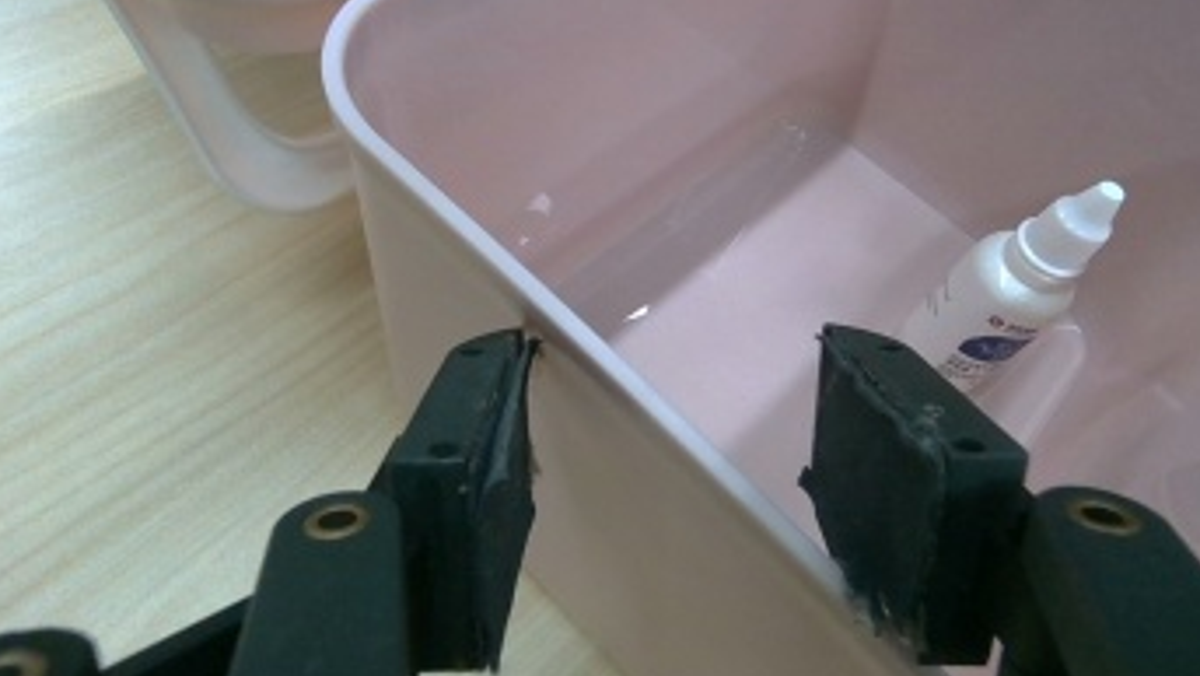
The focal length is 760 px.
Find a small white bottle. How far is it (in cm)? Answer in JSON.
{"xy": [1005, 295], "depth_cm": 20.8}
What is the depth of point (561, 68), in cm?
17.3
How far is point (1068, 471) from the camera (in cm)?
23.9
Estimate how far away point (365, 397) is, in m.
0.216
